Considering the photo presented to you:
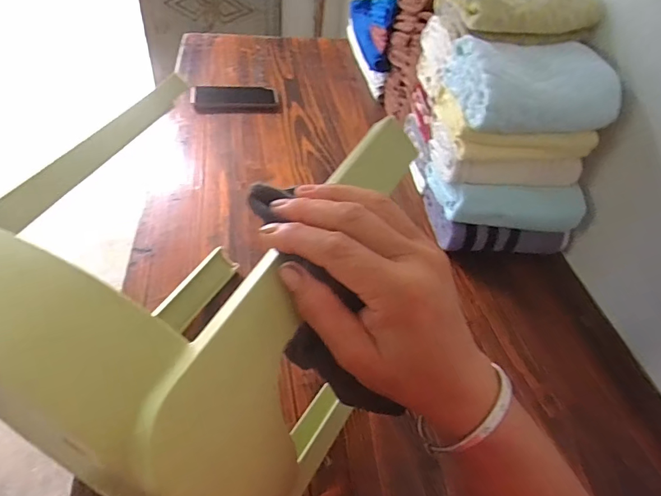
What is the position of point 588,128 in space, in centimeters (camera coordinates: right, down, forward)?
(30.3, -14.0, 51.6)

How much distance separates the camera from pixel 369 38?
0.966 metres

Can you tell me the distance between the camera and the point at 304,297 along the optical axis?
221mm

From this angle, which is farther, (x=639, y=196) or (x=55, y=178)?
(x=639, y=196)

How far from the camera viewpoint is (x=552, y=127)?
19.98 inches

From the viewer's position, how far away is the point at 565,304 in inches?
22.58

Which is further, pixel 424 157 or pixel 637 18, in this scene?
pixel 424 157

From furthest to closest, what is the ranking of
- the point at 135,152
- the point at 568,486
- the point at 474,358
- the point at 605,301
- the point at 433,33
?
1. the point at 135,152
2. the point at 433,33
3. the point at 605,301
4. the point at 568,486
5. the point at 474,358

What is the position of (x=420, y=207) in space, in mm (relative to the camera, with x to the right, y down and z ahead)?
(142, -64, 692)

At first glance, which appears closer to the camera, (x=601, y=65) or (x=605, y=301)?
(x=601, y=65)

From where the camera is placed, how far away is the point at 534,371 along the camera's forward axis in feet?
1.647

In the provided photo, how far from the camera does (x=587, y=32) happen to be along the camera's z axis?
0.562 meters

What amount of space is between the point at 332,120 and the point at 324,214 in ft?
2.241

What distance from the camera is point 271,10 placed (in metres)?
2.209

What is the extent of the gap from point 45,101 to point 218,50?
71.21 inches

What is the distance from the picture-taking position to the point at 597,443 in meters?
0.447

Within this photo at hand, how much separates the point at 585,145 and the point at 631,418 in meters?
0.316

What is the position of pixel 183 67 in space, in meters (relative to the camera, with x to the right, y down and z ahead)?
(-0.332, -0.409, 0.992)

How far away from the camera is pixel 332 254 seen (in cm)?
20.9

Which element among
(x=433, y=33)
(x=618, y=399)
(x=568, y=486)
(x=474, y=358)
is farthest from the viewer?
(x=433, y=33)

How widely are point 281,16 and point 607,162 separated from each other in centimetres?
209.7

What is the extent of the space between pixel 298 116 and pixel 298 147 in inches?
4.47

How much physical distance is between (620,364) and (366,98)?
68.4 cm
